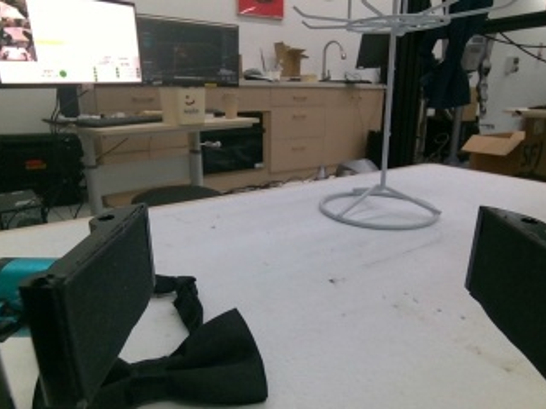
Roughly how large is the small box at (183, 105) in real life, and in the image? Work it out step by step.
Actual size ~ 16.8 cm
Edge pixels: (162, 105), (203, 105)
Size in pixels = 203 - 162 = 41 px
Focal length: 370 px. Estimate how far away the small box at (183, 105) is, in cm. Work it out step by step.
Distance from the camera = focal length * actual size / size in pixels = 370 * 16.8 / 41 = 151.6 cm
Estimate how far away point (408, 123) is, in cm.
196.4
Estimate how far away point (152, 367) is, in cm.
16.6
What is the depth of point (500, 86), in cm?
390.9
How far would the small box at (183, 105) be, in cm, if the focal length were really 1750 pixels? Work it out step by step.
Distance from the camera = focal length * actual size / size in pixels = 1750 * 16.8 / 41 = 717.1 cm
